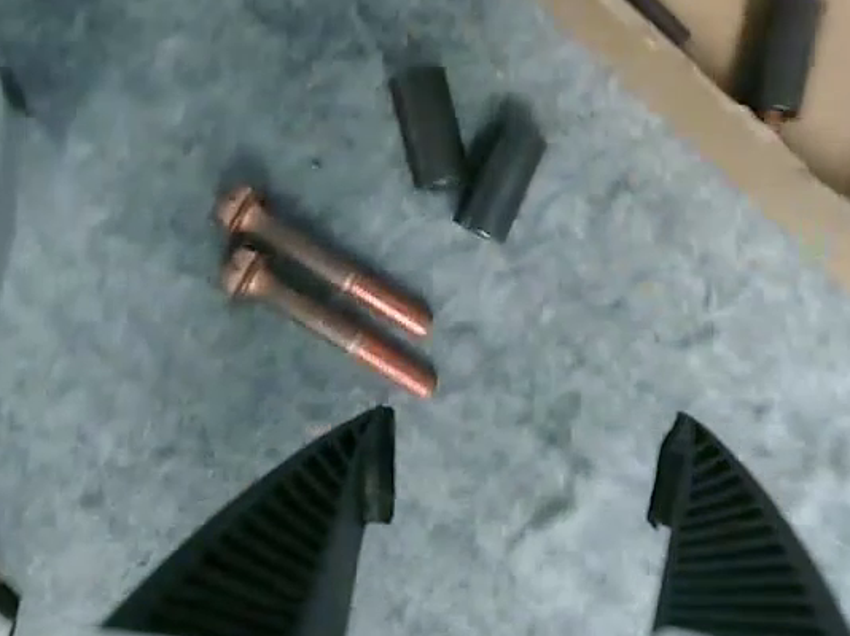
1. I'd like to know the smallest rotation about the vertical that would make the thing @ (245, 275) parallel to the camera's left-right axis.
approximately 35 degrees
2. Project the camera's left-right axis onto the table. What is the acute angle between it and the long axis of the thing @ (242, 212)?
approximately 34 degrees
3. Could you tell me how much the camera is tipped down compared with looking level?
approximately 83 degrees
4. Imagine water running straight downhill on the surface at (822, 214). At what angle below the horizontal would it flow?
approximately 87 degrees
